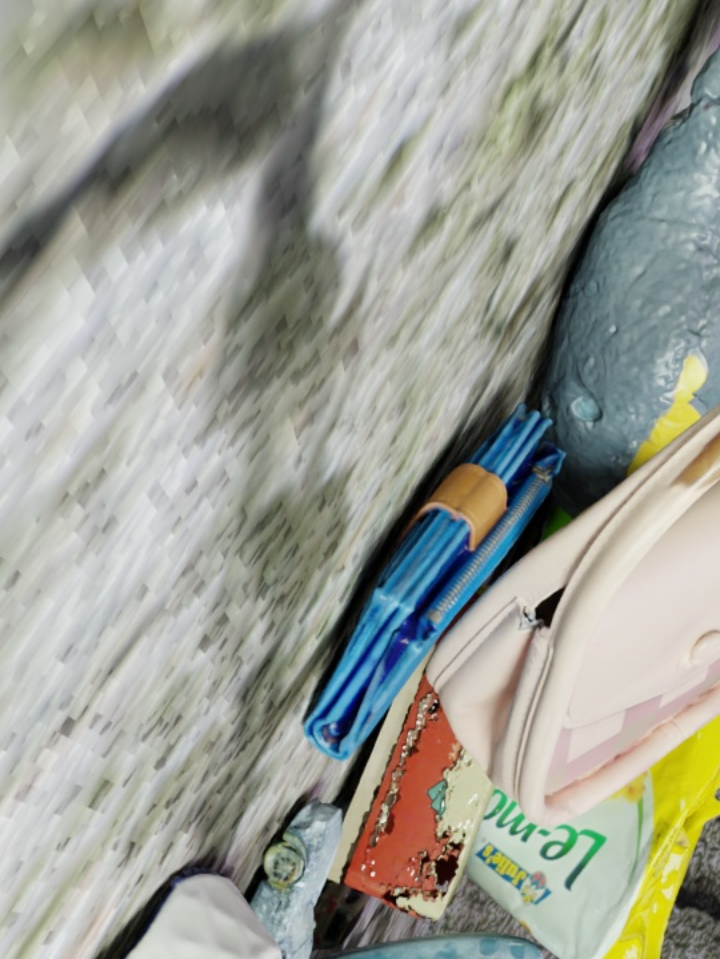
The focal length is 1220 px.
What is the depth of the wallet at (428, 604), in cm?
49.4
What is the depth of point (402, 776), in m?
0.619
